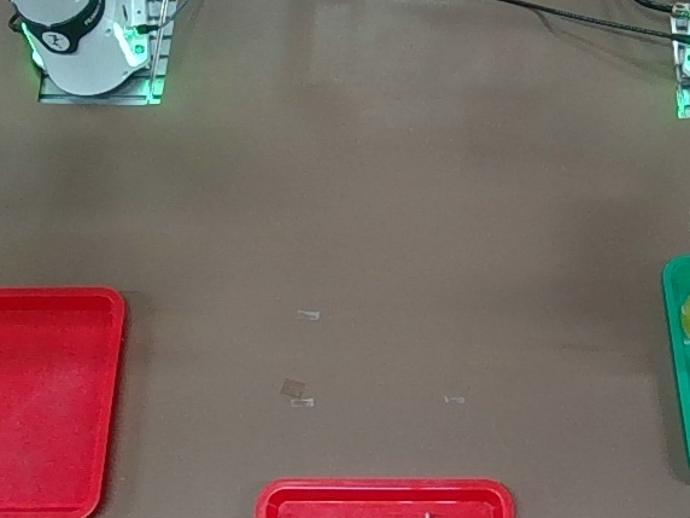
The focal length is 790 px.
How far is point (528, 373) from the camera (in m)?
1.12
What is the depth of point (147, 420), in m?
1.10
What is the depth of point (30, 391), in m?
1.11
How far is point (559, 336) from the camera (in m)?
1.14
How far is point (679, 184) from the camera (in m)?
1.21
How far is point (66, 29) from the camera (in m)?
1.15
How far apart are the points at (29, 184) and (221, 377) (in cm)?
45.4
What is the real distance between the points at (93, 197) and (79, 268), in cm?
12.1
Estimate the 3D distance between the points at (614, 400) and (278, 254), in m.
0.54
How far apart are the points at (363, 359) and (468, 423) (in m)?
0.18
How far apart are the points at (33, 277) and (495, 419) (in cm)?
71.4
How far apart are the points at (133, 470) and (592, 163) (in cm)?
82.3
